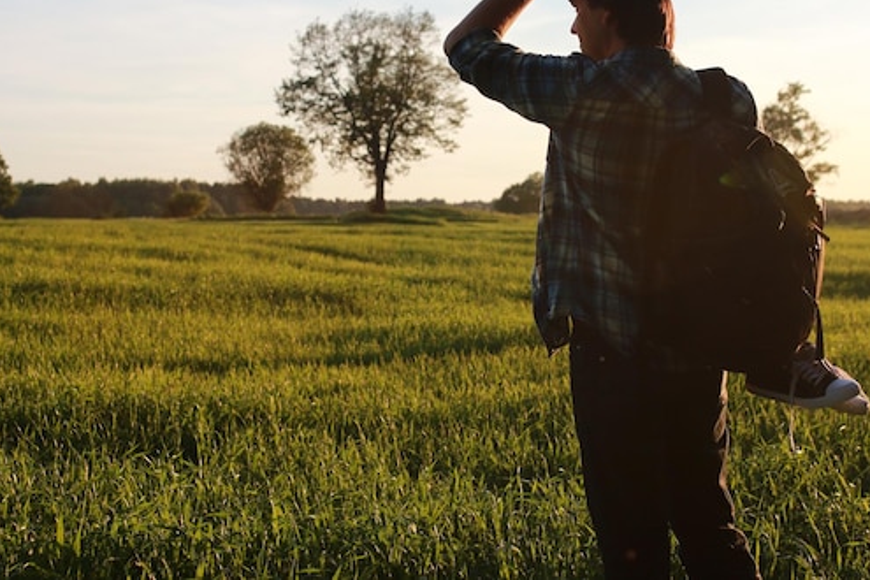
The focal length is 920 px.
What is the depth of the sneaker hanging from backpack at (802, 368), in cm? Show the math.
Edge pixels: (817, 323), (868, 410)
True size ~ 30.8 cm
Size in the image = sqrt((868 - 817)**2 + (410 - 323)**2) = 101 px
Distance = focal length * true size / size in the image = 920 * 30.8 / 101 = 280.6 cm
